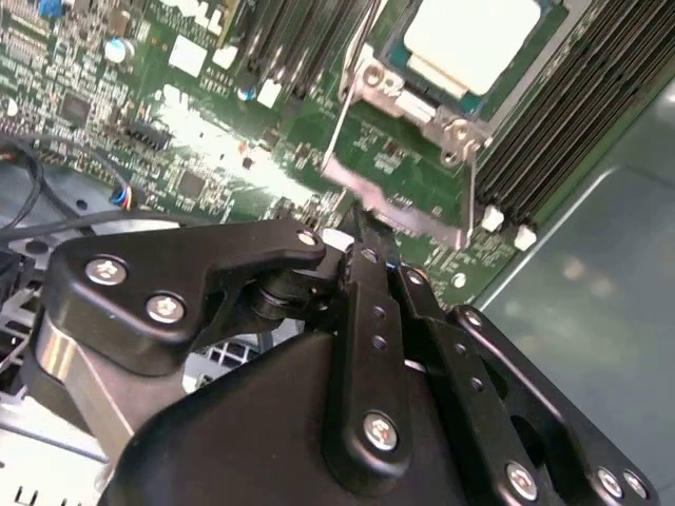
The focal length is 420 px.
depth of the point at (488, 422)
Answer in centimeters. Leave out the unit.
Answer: 7.5
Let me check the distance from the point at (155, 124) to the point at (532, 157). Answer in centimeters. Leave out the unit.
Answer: 17.6
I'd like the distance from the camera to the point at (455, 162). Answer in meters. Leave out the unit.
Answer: 0.199
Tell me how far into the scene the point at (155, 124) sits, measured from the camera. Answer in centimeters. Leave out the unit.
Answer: 19.1
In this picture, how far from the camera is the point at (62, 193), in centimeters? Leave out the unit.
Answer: 21.6
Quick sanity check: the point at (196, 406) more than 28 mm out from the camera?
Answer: yep
